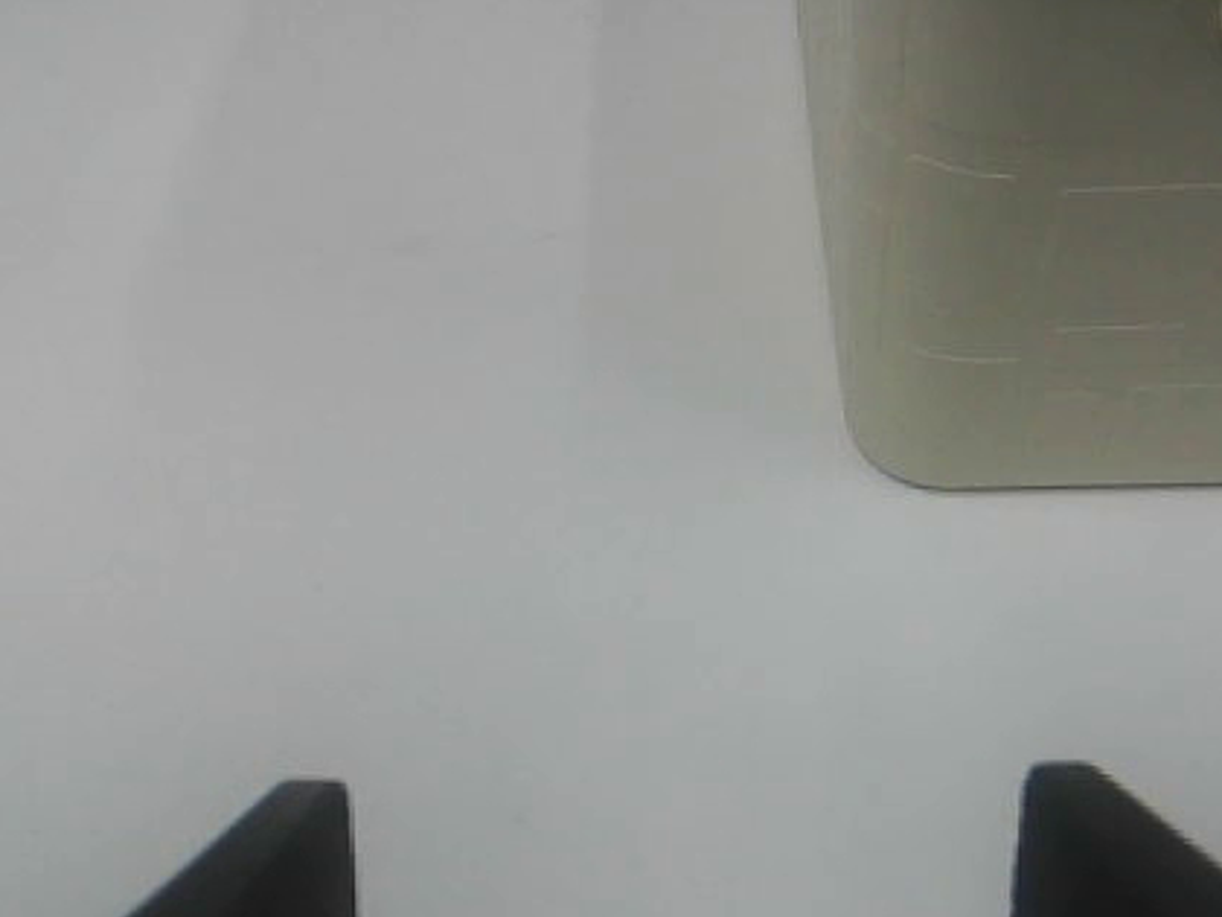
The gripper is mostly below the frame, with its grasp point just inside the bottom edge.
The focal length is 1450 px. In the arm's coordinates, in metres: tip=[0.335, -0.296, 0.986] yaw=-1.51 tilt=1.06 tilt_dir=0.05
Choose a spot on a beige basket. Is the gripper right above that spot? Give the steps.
Beige basket: at (1136, 228)
Where the gripper would land: below the image
Offset right in the image ≈ 0.128 m
Offset up in the image ≈ 0.242 m
Image right, in the arm's axes = (cos(yaw), sin(yaw)) = (cos(-1.51), sin(-1.51)) = (0.061, -0.998)
Image up, in the arm's axes = (-sin(yaw), cos(yaw)) = (0.998, 0.061)
Move = offset right * image right + offset up * image up = 0.128 * (0.061, -0.998) + 0.242 * (0.998, 0.061) = (0.249, -0.113) m
Goal = tip + move = (0.335, -0.296) + (0.249, -0.113) = (0.584, -0.409) m
Distance to move = sqrt(0.249^2 + (-0.113)^2) = 0.273 m
Lined up (within 0.02 m)? 0.273 >= 0.02, so no
